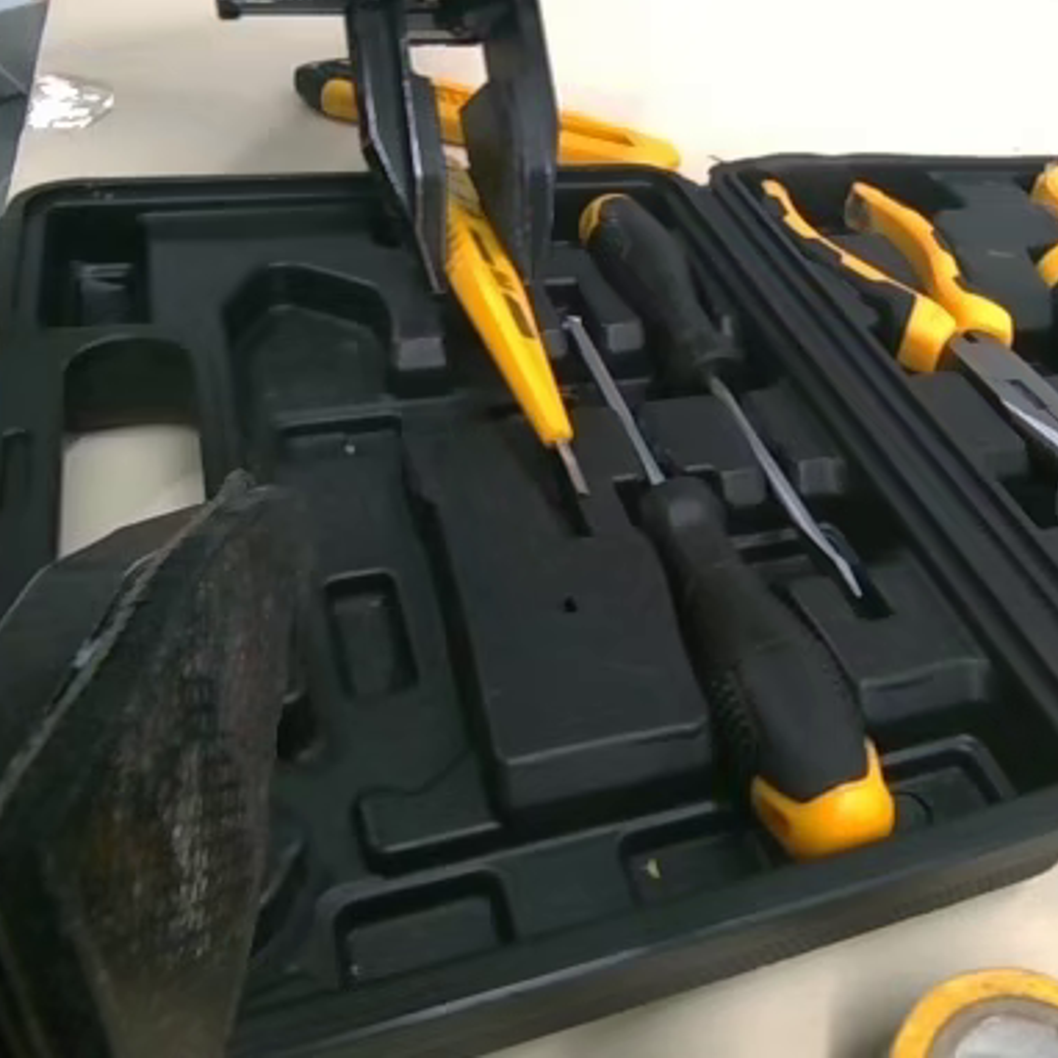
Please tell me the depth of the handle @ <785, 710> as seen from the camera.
Approximately 187 mm.
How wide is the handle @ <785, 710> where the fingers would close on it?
Approximately 22 mm.
